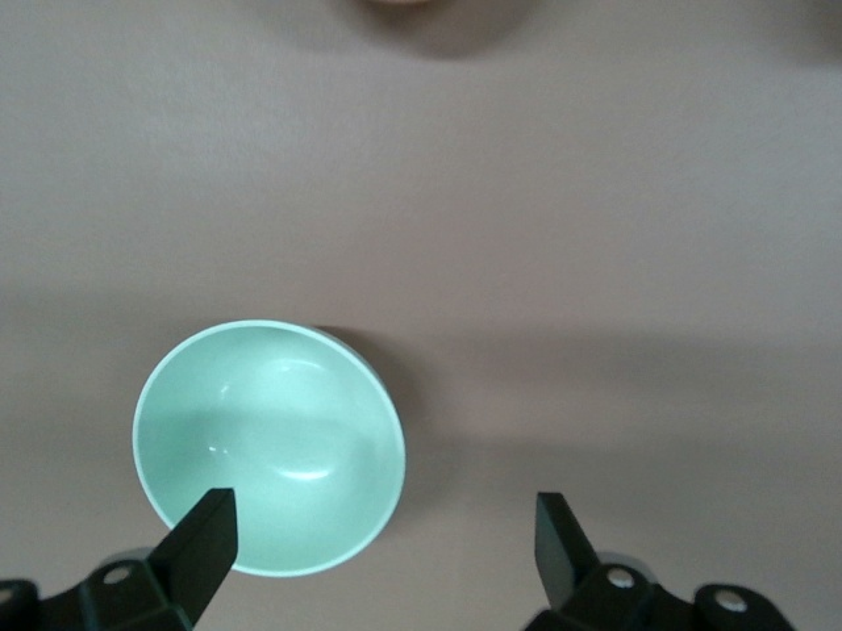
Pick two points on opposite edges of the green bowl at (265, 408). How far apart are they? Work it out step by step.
True span ≈ 13.6 cm
Edge pixels: (154, 369), (387, 520)
Span in the image = sqrt((387 - 154)^2 + (520 - 369)^2) = 278 px
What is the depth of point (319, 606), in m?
0.323
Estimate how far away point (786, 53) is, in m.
0.251
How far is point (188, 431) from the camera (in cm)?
27.8
